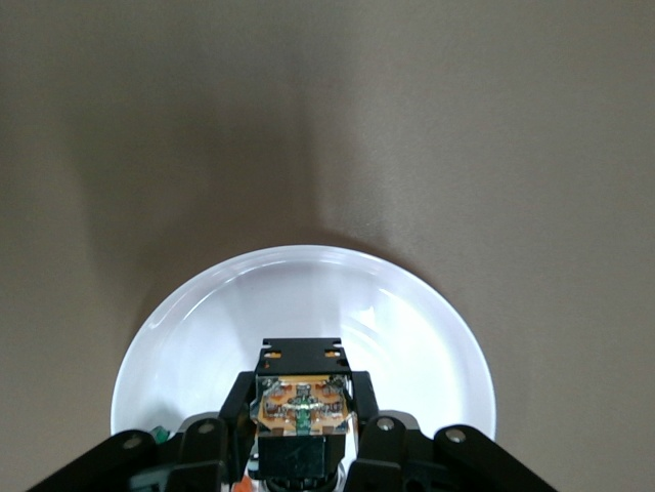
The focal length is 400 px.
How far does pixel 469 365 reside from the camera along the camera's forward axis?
195 mm

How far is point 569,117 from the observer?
187mm

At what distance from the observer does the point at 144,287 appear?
19.3 centimetres

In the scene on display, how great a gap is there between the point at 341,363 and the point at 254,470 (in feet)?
0.161

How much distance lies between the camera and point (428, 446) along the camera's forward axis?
11.2cm

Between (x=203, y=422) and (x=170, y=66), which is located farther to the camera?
(x=170, y=66)

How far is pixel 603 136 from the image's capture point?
189 mm

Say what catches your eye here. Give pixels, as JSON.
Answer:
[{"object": "orange switch", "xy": [244, 484]}]

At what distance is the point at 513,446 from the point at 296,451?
0.141 metres

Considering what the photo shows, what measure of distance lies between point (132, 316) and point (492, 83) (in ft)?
0.675

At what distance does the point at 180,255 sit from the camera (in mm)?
191

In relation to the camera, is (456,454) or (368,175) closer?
(456,454)

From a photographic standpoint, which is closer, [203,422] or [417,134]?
[203,422]

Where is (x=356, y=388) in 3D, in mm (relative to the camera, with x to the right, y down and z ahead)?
(10, 50, 141)

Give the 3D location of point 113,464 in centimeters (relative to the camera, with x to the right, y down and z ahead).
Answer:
(-5.4, 5.4, 9.8)

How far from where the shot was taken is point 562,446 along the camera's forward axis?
0.712ft

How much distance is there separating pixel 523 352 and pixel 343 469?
115mm

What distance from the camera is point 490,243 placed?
0.642ft
